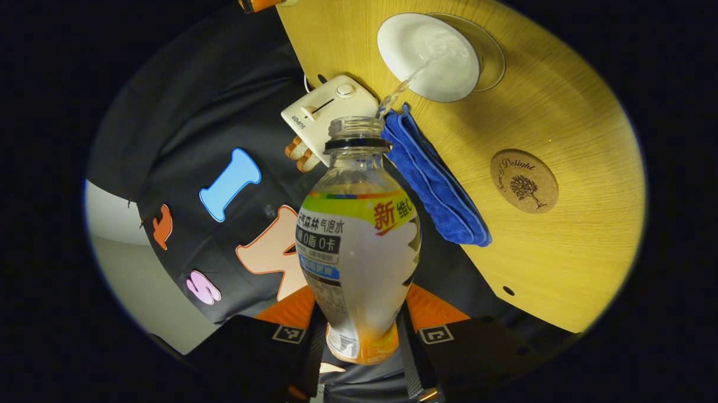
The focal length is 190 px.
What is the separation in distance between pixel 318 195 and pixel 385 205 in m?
0.030

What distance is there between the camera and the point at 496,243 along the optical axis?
1.037ft

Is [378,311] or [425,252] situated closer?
[378,311]

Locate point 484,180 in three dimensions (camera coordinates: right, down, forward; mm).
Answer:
(180, -35, 228)

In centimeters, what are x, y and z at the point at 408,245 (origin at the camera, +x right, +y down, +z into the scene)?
(2.1, 2.1, 7.8)

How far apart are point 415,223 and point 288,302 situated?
90mm

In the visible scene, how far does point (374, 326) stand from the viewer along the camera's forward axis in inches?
3.24

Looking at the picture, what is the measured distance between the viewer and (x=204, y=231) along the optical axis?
0.628 metres

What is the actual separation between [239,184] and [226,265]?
0.408 metres

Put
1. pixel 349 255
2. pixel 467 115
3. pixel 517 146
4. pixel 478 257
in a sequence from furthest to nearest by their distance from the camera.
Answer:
pixel 478 257, pixel 467 115, pixel 517 146, pixel 349 255

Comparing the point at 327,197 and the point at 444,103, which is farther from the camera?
the point at 444,103

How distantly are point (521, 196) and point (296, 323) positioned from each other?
0.870ft

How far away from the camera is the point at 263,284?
24.11 inches

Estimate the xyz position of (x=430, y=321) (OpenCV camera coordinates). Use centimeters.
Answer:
(3.5, 6.9, 7.2)

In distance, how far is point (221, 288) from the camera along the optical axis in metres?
0.626

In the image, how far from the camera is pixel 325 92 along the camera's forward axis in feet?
0.923

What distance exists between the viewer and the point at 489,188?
0.232 meters

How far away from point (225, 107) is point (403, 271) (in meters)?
0.869

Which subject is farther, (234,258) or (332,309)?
(234,258)

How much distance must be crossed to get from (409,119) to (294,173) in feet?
1.589

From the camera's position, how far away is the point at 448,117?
0.651 feet

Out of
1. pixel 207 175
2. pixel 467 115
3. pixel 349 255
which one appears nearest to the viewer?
pixel 349 255

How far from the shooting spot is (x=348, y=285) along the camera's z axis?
0.072 metres
